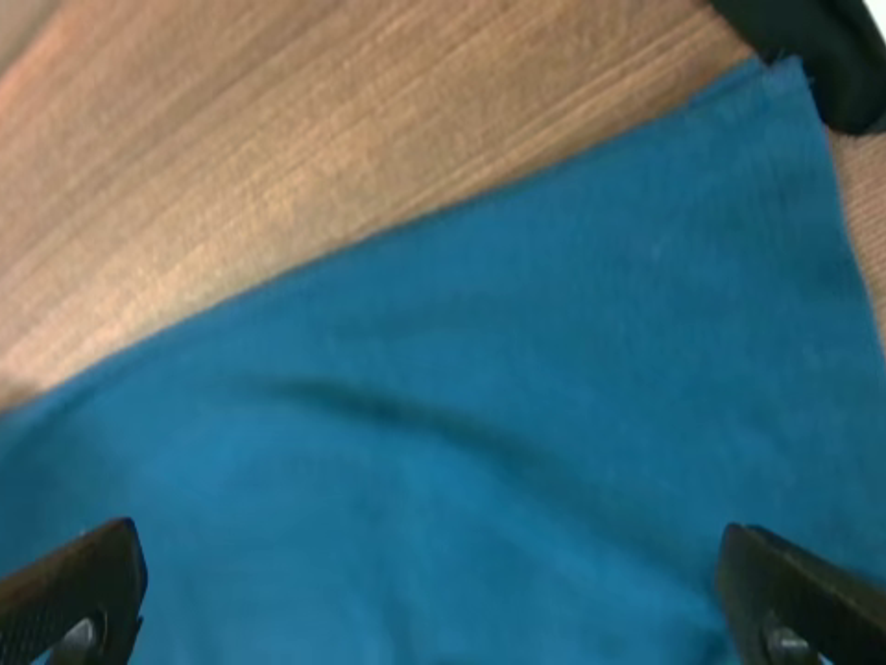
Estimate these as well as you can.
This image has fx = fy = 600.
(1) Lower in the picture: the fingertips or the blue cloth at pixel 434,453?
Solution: the fingertips
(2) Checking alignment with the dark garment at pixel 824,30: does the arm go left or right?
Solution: right
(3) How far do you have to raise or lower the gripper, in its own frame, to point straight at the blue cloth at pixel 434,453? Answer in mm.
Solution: down by 81 millimetres
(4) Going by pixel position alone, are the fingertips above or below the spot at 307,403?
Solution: below
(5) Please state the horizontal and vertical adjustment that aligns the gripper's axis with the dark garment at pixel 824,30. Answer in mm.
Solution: right by 124 millimetres, up by 80 millimetres
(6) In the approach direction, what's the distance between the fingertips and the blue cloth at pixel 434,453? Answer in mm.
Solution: about 137 millimetres
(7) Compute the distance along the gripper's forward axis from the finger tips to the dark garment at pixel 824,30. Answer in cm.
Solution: about 14.6 centimetres
